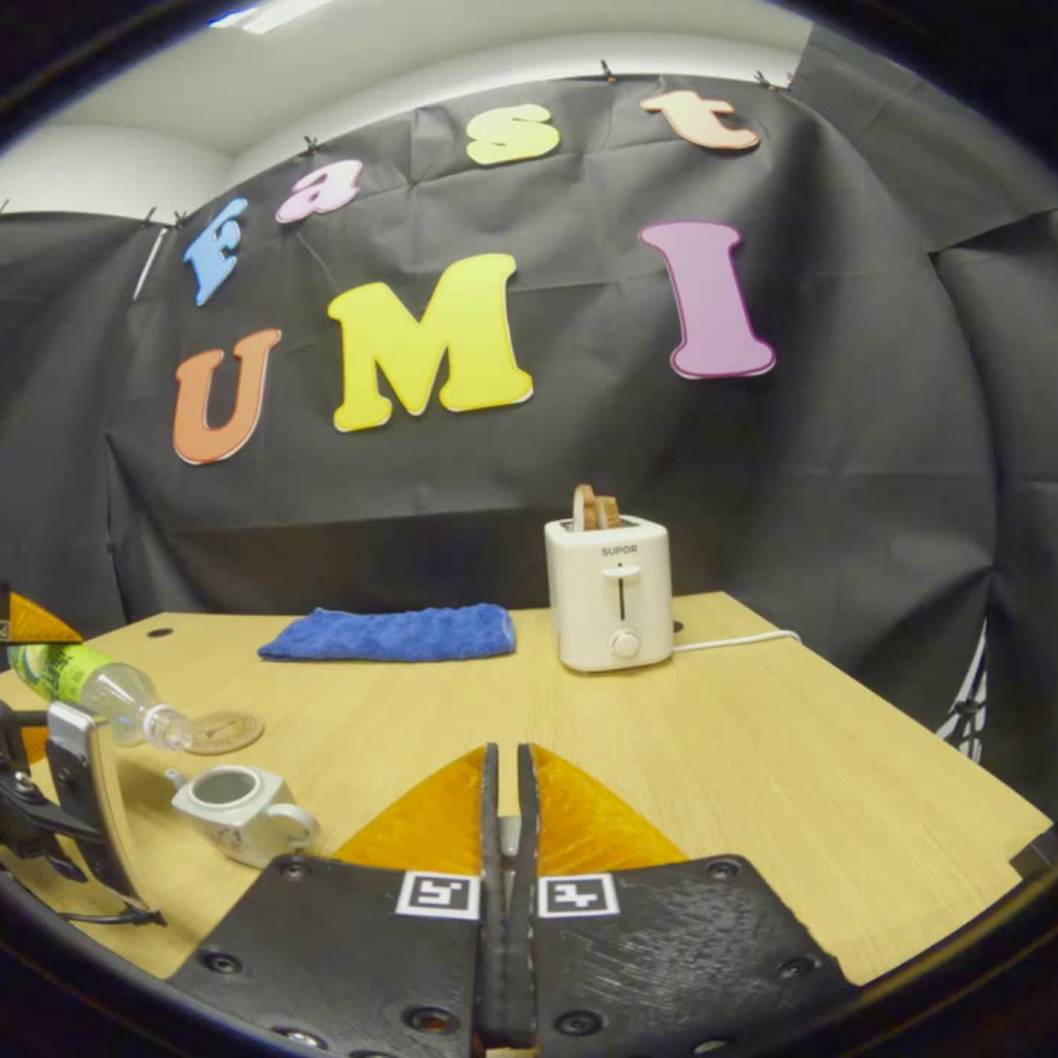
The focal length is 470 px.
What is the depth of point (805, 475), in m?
0.58
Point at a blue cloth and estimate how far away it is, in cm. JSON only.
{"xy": [423, 634], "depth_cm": 60.8}
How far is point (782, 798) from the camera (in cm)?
21.6
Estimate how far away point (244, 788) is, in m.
0.20
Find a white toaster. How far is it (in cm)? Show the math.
Position in the image: (606, 563)
Endpoints: (550, 597), (671, 588)
Size in the image = sqrt((671 - 550)^2 + (597 - 588)^2) = 121 px
Actual size: about 12.6 cm
Depth = focal length * actual size / size in the image = 470 * 12.6 / 121 = 48.9 cm
